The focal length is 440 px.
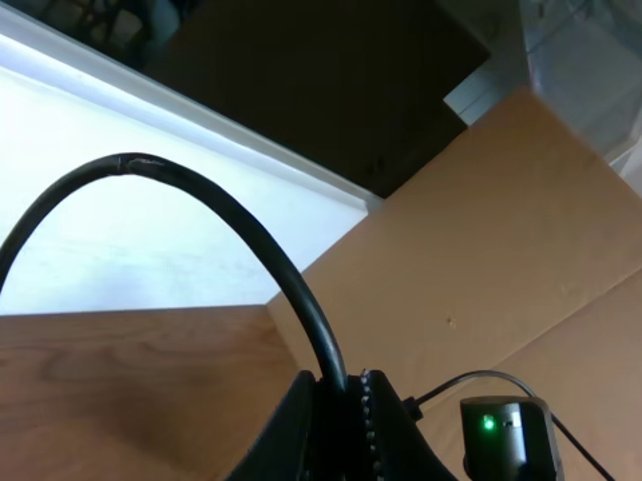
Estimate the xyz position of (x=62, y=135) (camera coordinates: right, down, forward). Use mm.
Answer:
(-246, -100, 423)

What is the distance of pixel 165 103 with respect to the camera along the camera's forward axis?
1.607 ft

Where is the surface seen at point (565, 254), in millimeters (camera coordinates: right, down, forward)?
(453, 26, 781)

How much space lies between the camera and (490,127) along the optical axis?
874 mm

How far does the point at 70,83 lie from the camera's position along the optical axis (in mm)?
393

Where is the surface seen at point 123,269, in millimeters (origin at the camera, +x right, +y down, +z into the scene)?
(-291, 42, 655)

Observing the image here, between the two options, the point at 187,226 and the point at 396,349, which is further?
the point at 396,349

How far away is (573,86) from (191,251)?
4.351 ft

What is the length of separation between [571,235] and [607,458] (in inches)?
15.42

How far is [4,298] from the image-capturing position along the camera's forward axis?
566mm

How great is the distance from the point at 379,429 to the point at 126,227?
22.93 inches

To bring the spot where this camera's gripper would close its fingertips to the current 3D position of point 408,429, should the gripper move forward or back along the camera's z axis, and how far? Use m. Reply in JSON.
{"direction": "back", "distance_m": 0.029}

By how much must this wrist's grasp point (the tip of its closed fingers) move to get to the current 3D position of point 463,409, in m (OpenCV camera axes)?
(0.114, 0.106, 0.257)

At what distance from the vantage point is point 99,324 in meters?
0.696

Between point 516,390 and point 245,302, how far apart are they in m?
0.606

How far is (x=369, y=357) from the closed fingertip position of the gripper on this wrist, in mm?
888

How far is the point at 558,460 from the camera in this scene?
32.5 centimetres

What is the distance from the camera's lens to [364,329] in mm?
961

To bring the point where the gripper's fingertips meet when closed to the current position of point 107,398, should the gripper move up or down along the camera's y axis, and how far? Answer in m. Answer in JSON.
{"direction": "down", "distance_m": 0.191}

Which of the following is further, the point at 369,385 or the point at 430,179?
the point at 430,179

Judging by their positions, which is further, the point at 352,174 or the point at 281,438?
the point at 352,174

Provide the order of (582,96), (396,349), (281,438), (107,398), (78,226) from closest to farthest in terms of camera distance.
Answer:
(281,438)
(78,226)
(107,398)
(396,349)
(582,96)

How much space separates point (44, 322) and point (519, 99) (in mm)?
912

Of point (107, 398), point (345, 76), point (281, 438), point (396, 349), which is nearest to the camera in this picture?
point (281, 438)

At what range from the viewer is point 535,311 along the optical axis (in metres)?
0.796

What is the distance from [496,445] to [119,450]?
0.499 m

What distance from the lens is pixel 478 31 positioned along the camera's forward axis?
82.5 cm
